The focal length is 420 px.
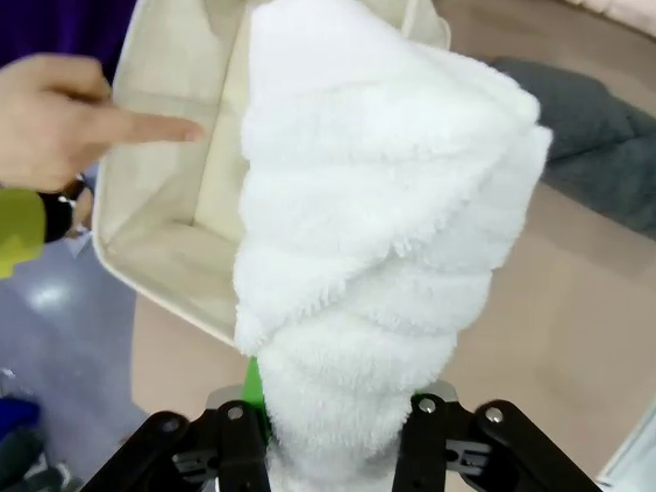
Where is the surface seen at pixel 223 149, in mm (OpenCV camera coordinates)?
(-108, -100, 422)

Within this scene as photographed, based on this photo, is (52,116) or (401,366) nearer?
(401,366)

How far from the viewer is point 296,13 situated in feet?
0.281

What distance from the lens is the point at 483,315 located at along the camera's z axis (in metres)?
0.361

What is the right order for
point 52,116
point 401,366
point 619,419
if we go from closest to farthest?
point 401,366, point 52,116, point 619,419

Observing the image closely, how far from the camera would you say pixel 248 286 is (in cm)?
10.1

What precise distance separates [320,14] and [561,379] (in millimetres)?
382

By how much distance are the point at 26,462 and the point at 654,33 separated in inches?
63.58

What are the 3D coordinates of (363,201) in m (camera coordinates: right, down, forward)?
(0.007, -0.009, 0.084)

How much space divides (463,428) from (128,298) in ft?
6.167

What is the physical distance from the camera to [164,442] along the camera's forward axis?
92 mm

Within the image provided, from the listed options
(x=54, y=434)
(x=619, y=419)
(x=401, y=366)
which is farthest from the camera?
(x=54, y=434)

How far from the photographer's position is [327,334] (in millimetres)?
96

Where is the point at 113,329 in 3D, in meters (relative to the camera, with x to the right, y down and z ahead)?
(-1.024, 0.402, 1.812)

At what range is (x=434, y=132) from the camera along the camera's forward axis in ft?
0.250

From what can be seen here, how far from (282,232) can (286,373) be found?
0.120ft

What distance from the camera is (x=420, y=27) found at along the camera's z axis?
23.2 centimetres

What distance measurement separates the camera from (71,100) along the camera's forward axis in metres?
0.222

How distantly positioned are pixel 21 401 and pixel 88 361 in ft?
3.388

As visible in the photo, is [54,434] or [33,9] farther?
[54,434]

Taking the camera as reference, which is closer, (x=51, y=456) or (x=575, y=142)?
(x=575, y=142)

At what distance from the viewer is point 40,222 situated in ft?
4.717

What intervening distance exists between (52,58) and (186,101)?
0.158 m
